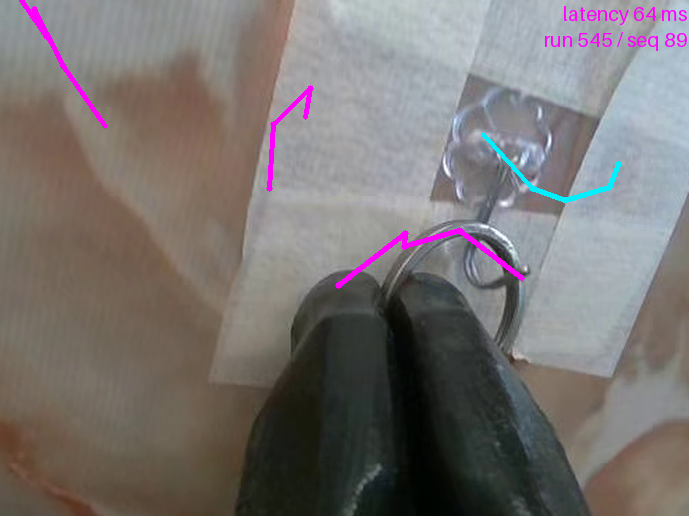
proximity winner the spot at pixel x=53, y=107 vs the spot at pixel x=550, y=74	spot at pixel x=53, y=107
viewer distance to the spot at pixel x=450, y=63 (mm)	100
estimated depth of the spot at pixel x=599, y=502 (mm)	175
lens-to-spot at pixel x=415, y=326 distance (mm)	86
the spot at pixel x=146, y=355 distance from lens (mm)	102
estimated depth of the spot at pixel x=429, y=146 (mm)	105
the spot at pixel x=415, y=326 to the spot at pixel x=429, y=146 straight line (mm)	37
